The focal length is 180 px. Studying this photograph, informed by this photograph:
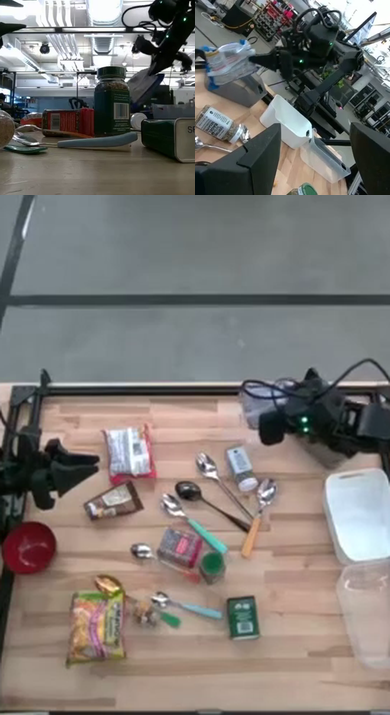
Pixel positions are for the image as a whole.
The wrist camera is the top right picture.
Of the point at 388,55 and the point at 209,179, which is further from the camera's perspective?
the point at 388,55

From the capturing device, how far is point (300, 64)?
0.47 meters

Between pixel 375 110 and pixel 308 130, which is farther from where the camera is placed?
pixel 375 110

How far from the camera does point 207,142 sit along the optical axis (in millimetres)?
404

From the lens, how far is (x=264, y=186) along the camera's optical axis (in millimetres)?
74

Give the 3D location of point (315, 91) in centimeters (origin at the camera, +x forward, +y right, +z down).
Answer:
(74.1, 9.6, -2.4)

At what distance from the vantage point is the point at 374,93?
4.67 meters

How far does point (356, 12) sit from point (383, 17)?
71.0cm

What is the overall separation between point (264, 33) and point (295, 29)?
4766 millimetres

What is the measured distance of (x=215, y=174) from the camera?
41 millimetres

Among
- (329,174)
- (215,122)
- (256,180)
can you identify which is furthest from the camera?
(329,174)

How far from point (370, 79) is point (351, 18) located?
65.42 inches

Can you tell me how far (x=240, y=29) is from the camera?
455.1cm

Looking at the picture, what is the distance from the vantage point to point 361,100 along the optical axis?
15.790ft

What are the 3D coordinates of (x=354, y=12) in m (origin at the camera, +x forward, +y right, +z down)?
(4.181, 1.505, -2.068)

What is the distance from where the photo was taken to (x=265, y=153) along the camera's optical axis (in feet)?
0.24

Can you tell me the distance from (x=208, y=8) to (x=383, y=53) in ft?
14.48

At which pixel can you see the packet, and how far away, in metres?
(228, 61), 0.437 metres
